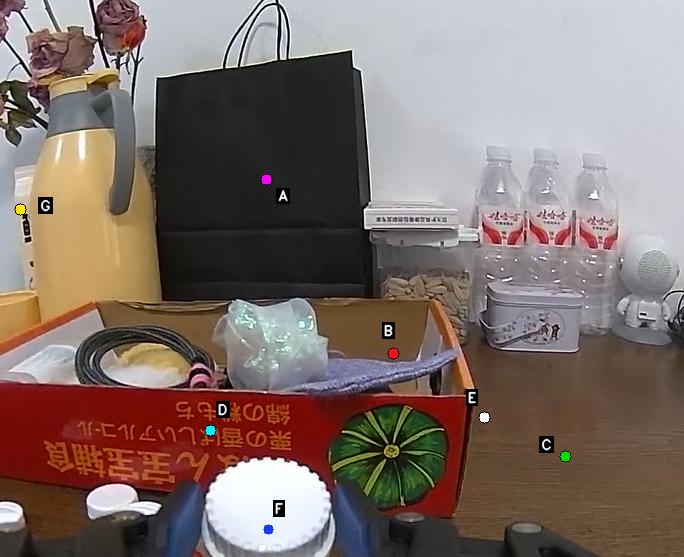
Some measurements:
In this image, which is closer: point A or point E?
From the camera's viewpoint, the closer of point A and point E is point E.

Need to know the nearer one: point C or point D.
Between point C and point D, the one closer to the camera is point D.

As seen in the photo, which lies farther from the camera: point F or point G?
Of point F and point G, the one farther from the camera is point G.

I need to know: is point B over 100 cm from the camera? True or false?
False.

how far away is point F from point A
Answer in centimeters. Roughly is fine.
The vector from point A to point F has a length of 52 cm.

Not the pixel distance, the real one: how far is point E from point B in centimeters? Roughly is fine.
The real-world distance between point E and point B is approximately 11 cm.

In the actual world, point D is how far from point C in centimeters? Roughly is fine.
The real-world distance between point D and point C is approximately 23 cm.

